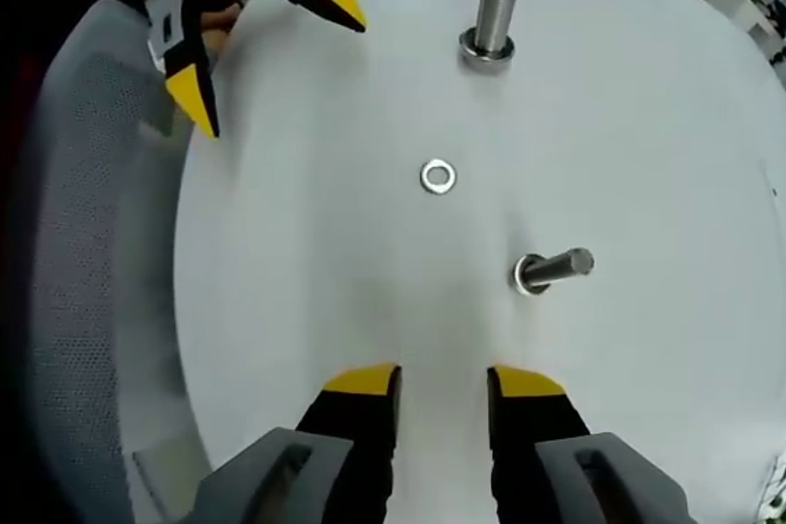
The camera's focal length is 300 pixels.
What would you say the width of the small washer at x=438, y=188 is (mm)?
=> That'd be about 18 millimeters.
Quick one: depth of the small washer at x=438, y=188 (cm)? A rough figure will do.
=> Roughly 15 centimeters from the viewpoint.
